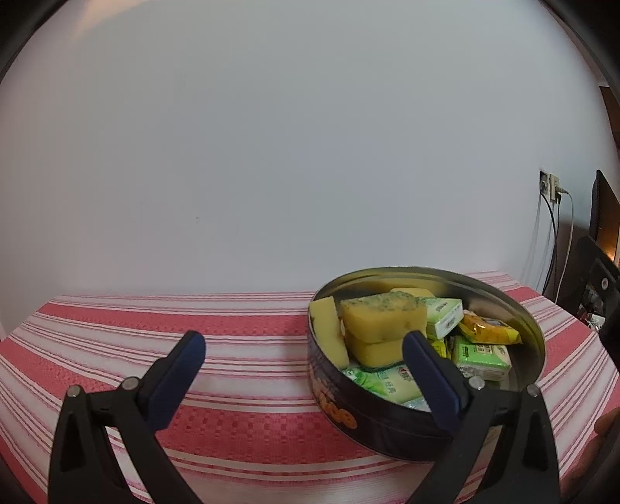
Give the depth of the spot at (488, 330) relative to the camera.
20.1 cm
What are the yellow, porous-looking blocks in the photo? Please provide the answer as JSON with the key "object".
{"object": "sponges"}
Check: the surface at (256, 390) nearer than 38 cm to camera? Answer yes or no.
Yes
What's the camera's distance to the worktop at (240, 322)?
32.8 cm
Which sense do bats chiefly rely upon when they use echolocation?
Bats chiefly rely upon their hearing when they use echolocation.
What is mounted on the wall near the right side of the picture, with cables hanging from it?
An electrical outlet with plugs
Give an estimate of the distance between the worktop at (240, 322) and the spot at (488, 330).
32.4 cm
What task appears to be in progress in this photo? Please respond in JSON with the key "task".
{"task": "reaching toward a round container of assorted items with a gripper, possibly to pick something up or put something in"}
